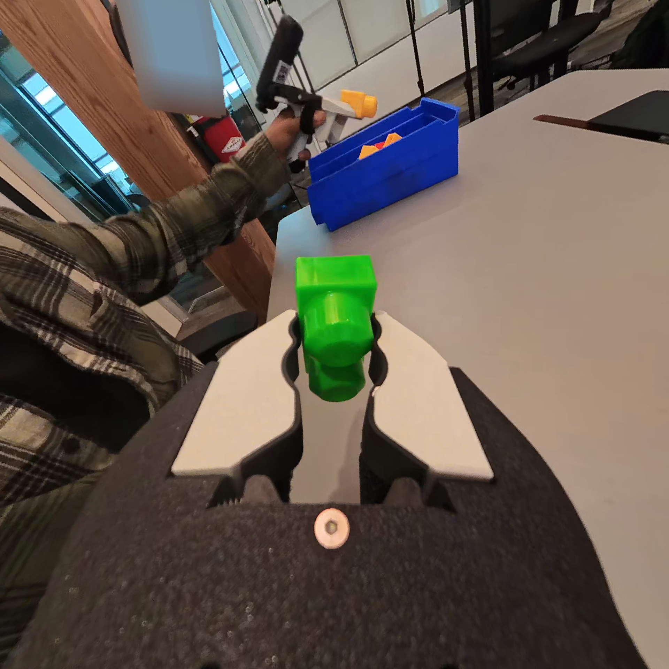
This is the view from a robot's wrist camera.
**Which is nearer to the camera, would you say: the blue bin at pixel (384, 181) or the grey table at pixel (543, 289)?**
The grey table.

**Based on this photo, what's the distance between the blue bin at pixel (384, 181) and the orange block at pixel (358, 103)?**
12.4 cm.

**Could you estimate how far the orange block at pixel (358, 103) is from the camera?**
45.2 cm.

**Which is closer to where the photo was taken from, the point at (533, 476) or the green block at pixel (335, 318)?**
The point at (533, 476).

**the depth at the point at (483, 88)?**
108.3 cm.

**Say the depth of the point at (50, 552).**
19.4 cm.

